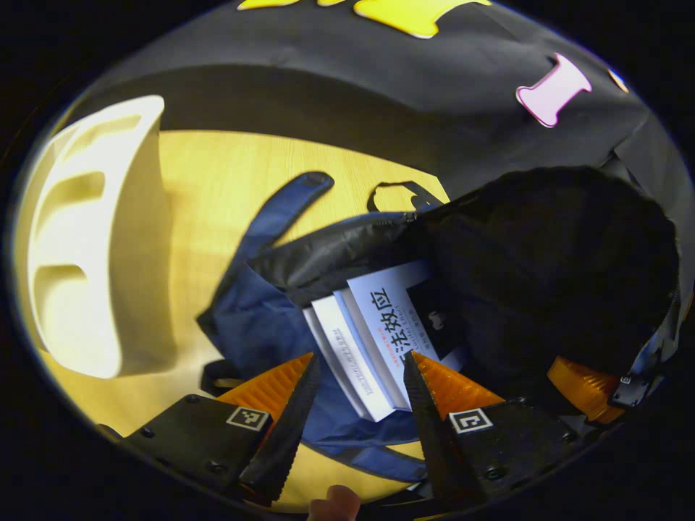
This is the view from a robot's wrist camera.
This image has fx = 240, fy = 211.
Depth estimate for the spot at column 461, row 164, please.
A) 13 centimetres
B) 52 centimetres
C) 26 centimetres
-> B
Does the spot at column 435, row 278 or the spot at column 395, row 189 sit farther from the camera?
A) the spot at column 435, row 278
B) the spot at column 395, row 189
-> B
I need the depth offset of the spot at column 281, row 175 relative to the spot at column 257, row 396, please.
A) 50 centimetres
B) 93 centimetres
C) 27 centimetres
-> C
